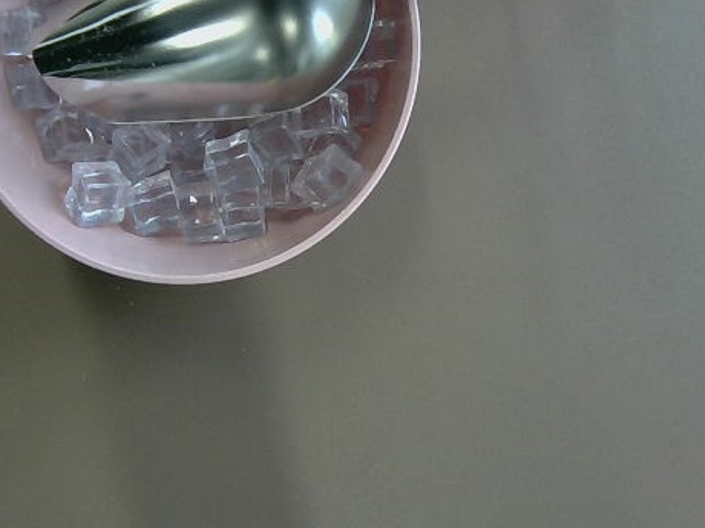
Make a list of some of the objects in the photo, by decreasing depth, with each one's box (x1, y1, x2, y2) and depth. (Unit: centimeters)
1. clear ice cube: [339, 75, 379, 127], 34.6 cm
2. clear ice cube: [175, 176, 224, 243], 34.2 cm
3. clear ice cube: [218, 187, 267, 242], 34.1 cm
4. clear ice cube: [124, 171, 181, 237], 33.9 cm
5. clear ice cube: [264, 161, 310, 210], 33.8 cm
6. clear ice cube: [35, 104, 109, 164], 33.6 cm
7. clear ice cube: [204, 130, 264, 191], 33.3 cm
8. clear ice cube: [109, 124, 170, 182], 33.2 cm
9. clear ice cube: [250, 112, 303, 165], 33.0 cm
10. clear ice cube: [297, 89, 351, 139], 32.9 cm
11. clear ice cube: [291, 145, 363, 210], 32.8 cm
12. clear ice cube: [352, 18, 397, 72], 32.8 cm
13. clear ice cube: [5, 61, 60, 112], 32.7 cm
14. clear ice cube: [64, 161, 130, 227], 32.7 cm

